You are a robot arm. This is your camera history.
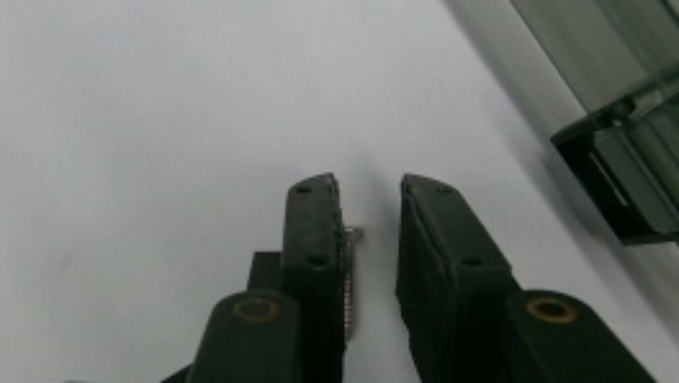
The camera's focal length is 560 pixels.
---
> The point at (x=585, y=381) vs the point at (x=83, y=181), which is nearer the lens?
point at (x=585, y=381)
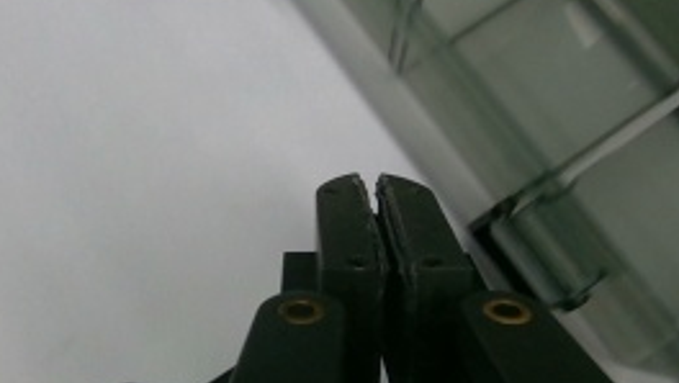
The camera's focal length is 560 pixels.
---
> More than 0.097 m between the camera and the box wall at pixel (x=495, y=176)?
yep
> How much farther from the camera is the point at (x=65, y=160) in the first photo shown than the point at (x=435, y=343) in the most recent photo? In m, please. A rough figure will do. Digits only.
0.04
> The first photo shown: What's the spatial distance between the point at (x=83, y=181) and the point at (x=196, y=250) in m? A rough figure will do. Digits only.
0.03
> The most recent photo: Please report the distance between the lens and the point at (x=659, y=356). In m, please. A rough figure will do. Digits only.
0.11
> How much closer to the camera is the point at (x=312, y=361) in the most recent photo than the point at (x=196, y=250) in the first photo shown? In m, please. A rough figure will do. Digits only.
0.06
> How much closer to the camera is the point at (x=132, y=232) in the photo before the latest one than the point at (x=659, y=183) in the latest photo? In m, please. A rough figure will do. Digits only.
0.03
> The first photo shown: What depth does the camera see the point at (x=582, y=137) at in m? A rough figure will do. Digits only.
0.11
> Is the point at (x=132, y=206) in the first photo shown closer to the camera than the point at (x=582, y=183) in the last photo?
yep
